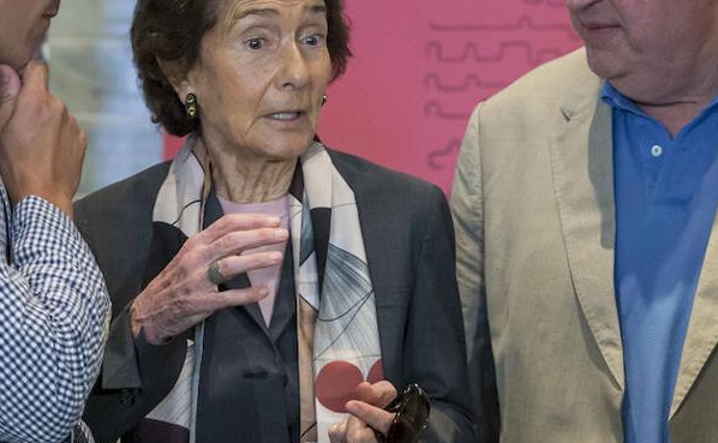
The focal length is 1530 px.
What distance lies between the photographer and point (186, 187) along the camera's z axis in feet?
8.65

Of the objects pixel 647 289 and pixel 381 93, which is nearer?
pixel 647 289

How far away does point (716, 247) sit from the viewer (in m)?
2.50

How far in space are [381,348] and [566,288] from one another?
13.4 inches

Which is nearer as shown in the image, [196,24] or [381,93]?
[196,24]

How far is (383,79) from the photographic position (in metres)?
3.87

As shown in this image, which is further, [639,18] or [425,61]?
[425,61]

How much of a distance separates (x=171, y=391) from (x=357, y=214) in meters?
0.43

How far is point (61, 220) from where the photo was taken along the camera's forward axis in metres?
1.85

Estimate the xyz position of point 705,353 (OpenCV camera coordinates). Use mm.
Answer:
(556, 212, 2451)

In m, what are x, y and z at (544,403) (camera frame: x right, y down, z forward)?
(0.32, 0.31, 2.61)

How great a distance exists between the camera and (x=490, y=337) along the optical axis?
2746mm

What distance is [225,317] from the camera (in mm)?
2549

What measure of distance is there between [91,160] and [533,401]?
1890mm

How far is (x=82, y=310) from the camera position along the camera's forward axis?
5.77 ft

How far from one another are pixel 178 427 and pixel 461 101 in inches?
62.9

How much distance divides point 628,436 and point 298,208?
0.68 m

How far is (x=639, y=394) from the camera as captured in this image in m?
2.53

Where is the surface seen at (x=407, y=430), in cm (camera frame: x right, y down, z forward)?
(7, 31, 229)

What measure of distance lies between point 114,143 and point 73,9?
14.8 inches

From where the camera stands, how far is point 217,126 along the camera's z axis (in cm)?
263
